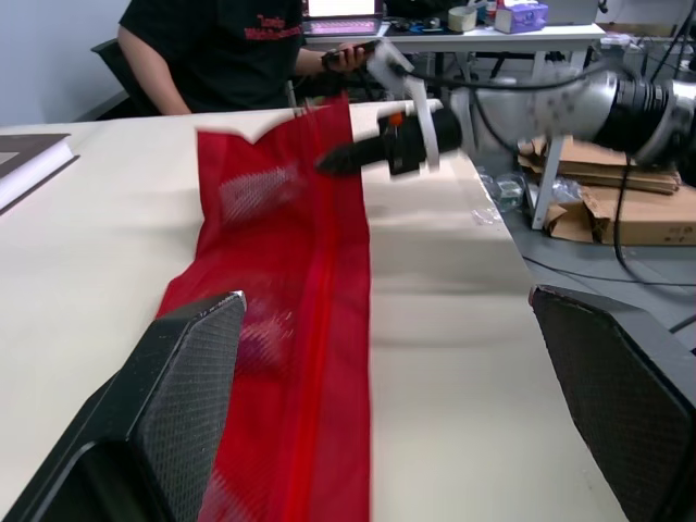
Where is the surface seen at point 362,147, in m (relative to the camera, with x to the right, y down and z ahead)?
(0.011, -0.101, 0.365)

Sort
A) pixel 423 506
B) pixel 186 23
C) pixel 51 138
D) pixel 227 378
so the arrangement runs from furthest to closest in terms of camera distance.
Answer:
pixel 186 23 > pixel 51 138 > pixel 423 506 > pixel 227 378

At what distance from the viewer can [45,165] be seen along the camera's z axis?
57.3 cm

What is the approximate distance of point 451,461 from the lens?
243mm

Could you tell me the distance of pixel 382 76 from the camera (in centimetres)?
38.0

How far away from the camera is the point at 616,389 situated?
2.78 inches

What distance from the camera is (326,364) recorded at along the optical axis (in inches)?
11.21

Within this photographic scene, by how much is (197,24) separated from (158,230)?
0.70 meters

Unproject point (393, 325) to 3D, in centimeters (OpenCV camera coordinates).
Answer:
(3.3, 4.6, 32.4)

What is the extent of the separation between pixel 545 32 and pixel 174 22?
100.3 centimetres

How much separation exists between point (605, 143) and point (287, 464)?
34.6 centimetres

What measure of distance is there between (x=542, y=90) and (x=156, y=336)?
35.1 centimetres

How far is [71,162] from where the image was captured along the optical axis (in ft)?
1.99

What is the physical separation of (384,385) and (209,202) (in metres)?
0.24

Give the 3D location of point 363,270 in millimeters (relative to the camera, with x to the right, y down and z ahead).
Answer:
(12, 5, 360)

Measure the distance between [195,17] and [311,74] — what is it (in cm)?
37.0

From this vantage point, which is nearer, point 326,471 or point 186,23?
point 326,471

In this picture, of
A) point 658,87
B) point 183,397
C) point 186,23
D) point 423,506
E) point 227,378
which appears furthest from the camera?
point 186,23

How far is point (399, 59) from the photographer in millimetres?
370

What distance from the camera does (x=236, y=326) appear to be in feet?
0.32

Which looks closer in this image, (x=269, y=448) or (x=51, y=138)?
(x=269, y=448)

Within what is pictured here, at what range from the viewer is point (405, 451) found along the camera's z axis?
0.816 ft

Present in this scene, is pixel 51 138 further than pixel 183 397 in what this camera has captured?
Yes
